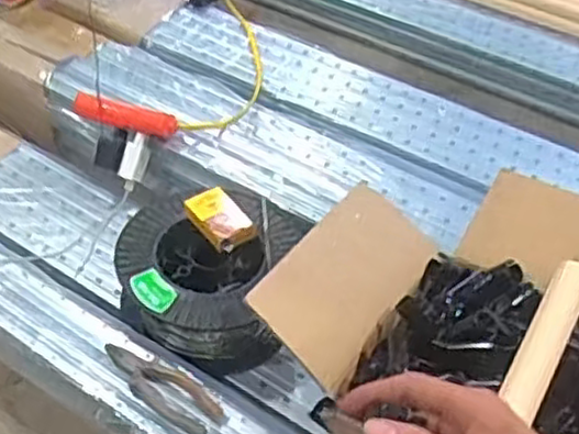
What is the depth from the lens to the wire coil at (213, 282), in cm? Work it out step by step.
Edge pixels: (119, 235), (305, 235)
True size across the line of sight ≈ 24.8 cm
Apparent size = 305 − 119 = 186 px
Focal length ≈ 790 px
Distance = focal length × true size ÷ apparent size = 790 × 24.8 ÷ 186 = 105.3 cm
